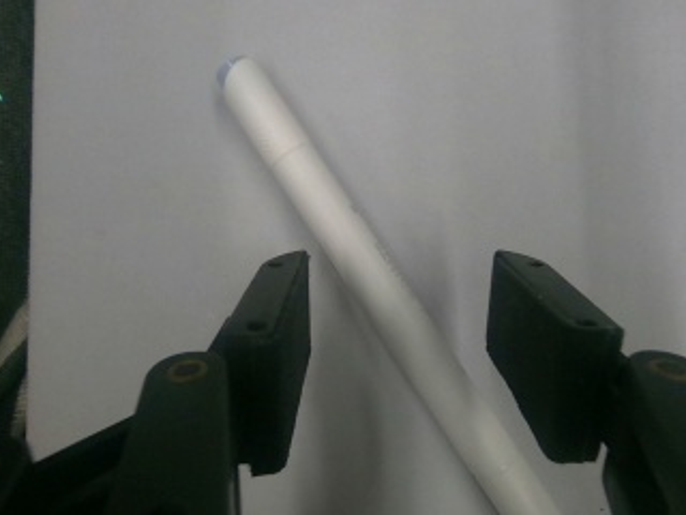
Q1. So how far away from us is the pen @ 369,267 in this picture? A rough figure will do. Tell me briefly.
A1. In camera coordinates, the pen @ 369,267 has a depth of 0.11 m.

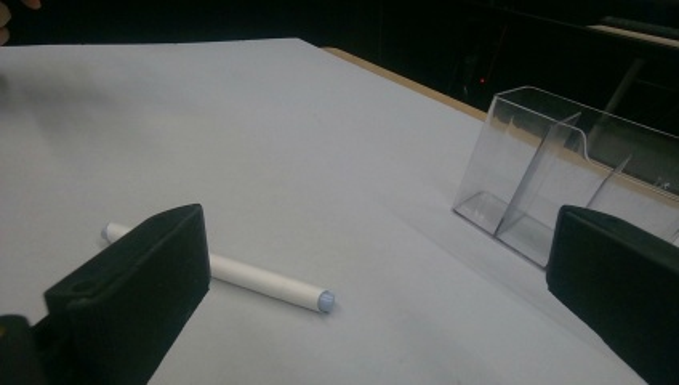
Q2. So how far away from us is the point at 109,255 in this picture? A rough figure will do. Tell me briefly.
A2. In camera coordinates, the point at 109,255 has a depth of 0.06 m.

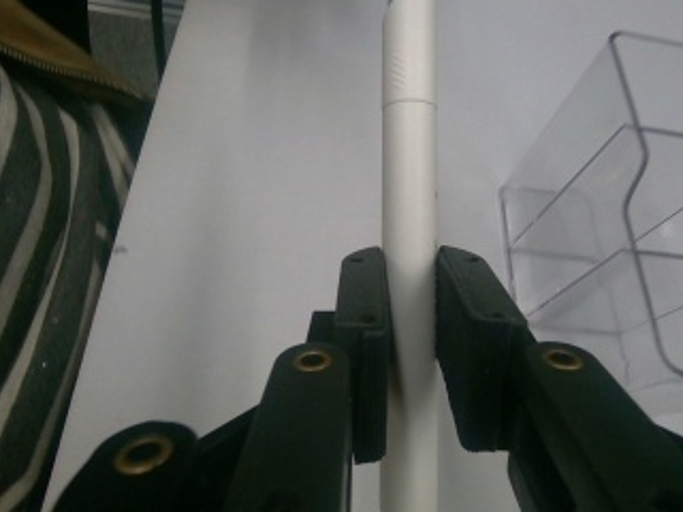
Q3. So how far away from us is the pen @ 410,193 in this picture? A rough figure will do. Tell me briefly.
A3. In camera coordinates, the pen @ 410,193 has a depth of 0.09 m.

